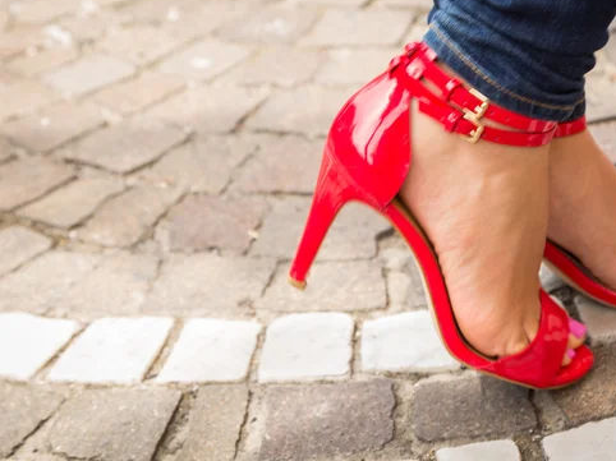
The 3D distance between the red patent leather sandal at x=380, y=184 and the white paving stone at x=113, y=351 comes to 22.3 cm.
The 3D distance between point x=587, y=204 and the ankle strap at x=463, y=102 comes to 13.7 cm.
The 3D distance between point x=520, y=204 and point x=456, y=254 comes to 4.7 cm.
Of the white paving stone at x=113, y=351 and the ankle strap at x=463, y=102, the more distant from the viewpoint is the white paving stone.
Seen from the camera, the red patent leather sandal at x=380, y=184 lies at a depth of 66.7 cm.
In camera coordinates, point x=456, y=254 has a depth of 67.2 cm.
The depth of point x=520, y=204 is 65.7 cm.
